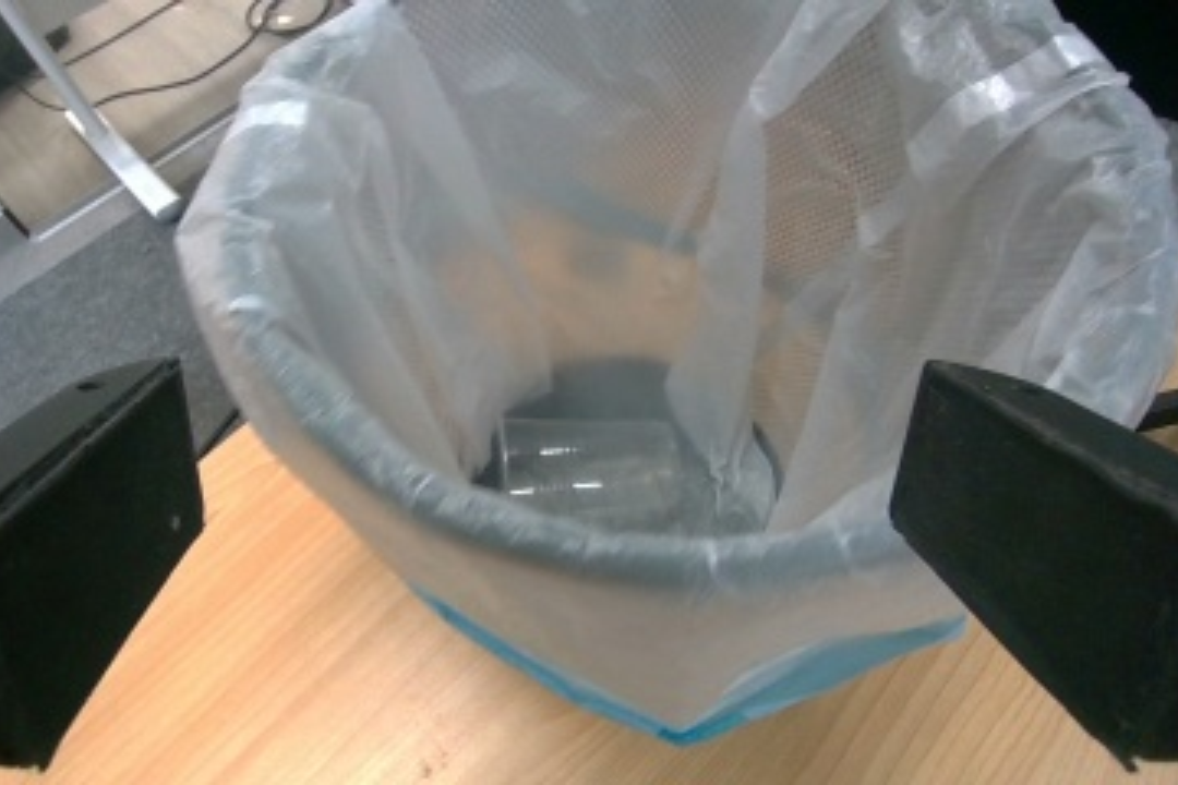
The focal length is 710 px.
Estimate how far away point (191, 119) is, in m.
1.654
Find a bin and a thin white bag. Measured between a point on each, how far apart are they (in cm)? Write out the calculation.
Bin: at (659, 554), depth ~ 13.0 cm
Thin white bag: at (463, 210), depth ~ 29.8 cm
Difference across the image ~ 11.5 cm
Depth difference = 29.8 - 13.0 = 16.8 cm
Distance = sqrt(difference across the image**2 + depth difference**2) = sqrt(11.5**2 + 16.8**2) = 20.4 cm
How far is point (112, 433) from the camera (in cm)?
7.6
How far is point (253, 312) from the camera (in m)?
0.167
